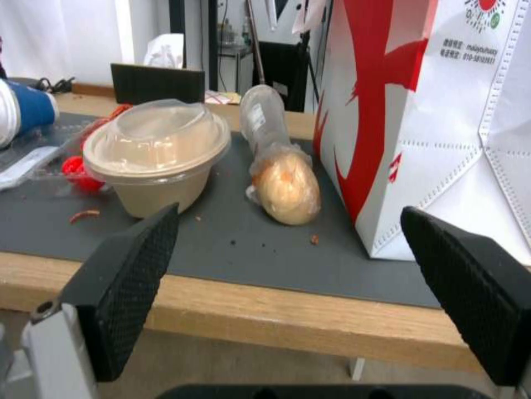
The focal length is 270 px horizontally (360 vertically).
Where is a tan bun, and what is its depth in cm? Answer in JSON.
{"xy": [286, 184], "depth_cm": 31.7}
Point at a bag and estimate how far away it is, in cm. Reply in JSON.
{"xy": [423, 123], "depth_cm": 24.0}
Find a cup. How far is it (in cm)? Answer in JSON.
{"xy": [26, 107], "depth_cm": 45.7}
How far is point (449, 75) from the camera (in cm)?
22.9
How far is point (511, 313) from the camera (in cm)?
7.0
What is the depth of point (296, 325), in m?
0.206
